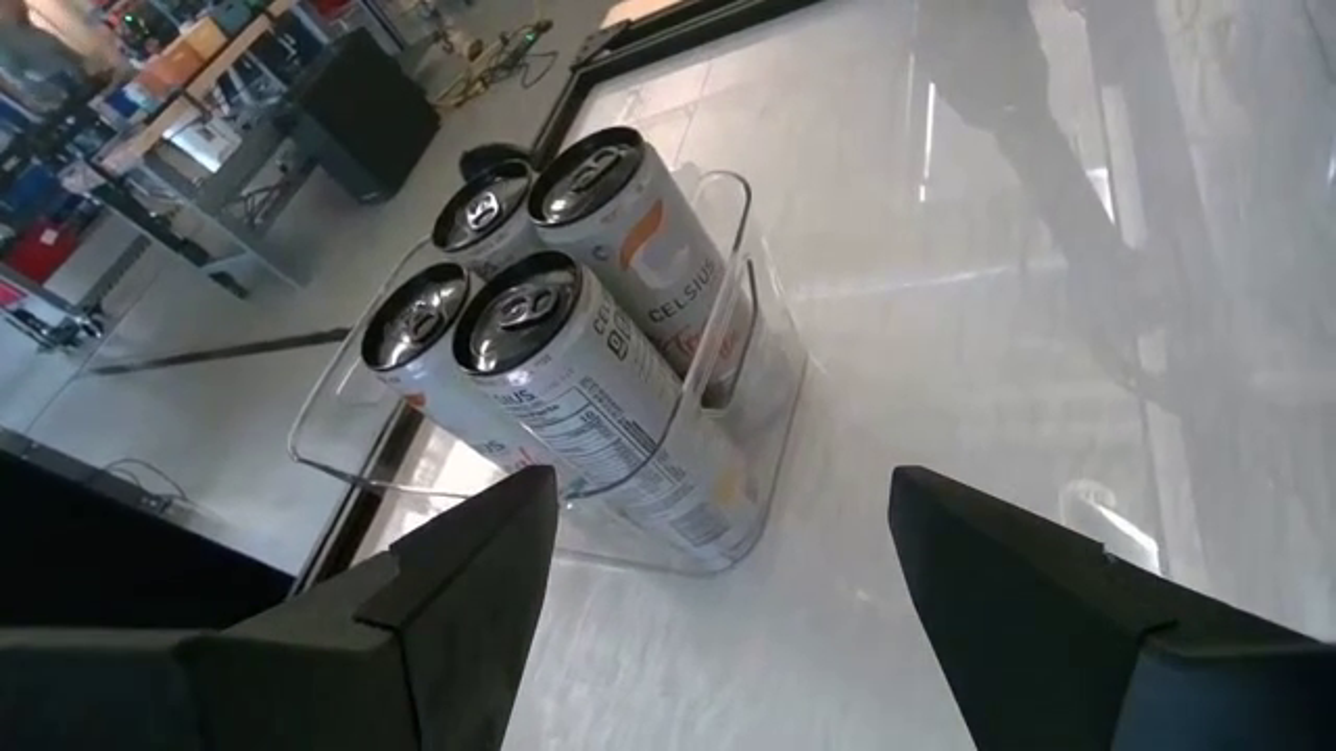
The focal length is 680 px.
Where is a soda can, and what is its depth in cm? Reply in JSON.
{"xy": [610, 209], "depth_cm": 24.4}
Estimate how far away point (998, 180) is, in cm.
37.2
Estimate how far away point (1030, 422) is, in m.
0.29
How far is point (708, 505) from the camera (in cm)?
28.5
